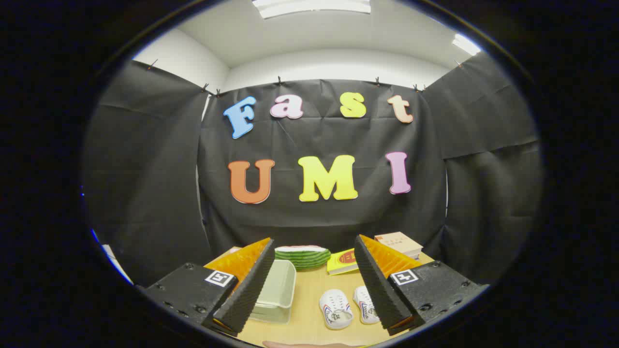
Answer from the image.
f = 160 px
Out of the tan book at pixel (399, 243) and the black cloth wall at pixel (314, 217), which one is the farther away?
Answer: The black cloth wall
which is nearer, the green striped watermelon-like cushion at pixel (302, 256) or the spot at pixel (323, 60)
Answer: The green striped watermelon-like cushion at pixel (302, 256)
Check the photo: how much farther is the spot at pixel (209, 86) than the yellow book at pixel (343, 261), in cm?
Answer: 42.0 centimeters
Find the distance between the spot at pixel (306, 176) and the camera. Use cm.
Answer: 96.9 centimeters
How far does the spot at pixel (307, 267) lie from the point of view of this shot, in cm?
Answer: 60.6 centimeters
